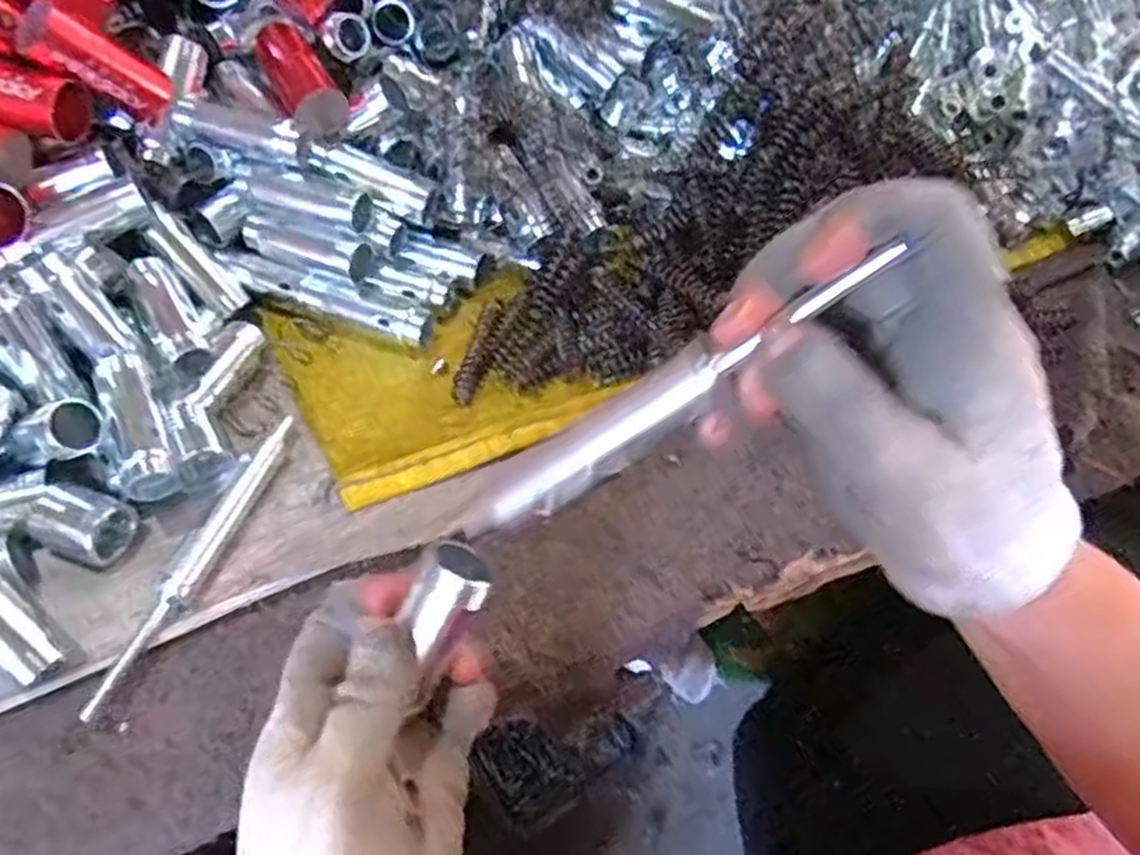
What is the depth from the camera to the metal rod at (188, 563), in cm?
37.6
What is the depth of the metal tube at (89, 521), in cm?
37.7
